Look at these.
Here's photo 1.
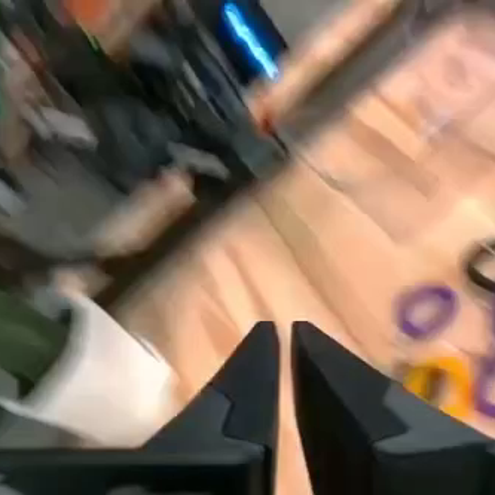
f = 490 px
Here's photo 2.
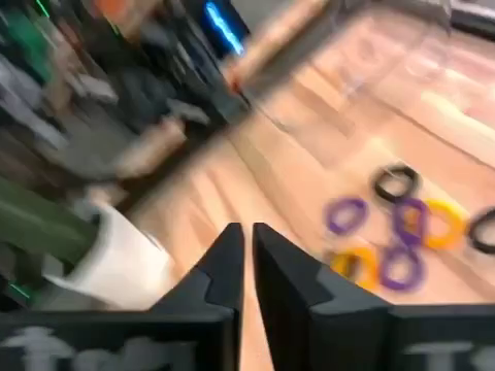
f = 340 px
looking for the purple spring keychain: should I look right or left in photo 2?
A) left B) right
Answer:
B) right
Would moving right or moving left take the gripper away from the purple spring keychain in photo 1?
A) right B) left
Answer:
B) left
